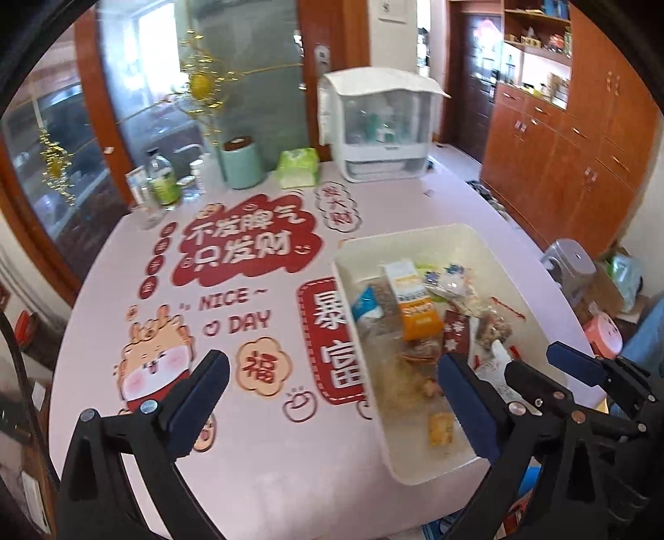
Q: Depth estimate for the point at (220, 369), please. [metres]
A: approx. 0.100 metres
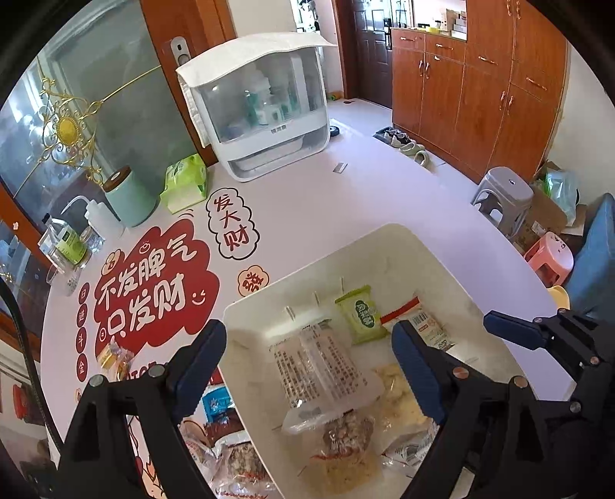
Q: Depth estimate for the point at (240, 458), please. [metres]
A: approx. 0.181 metres
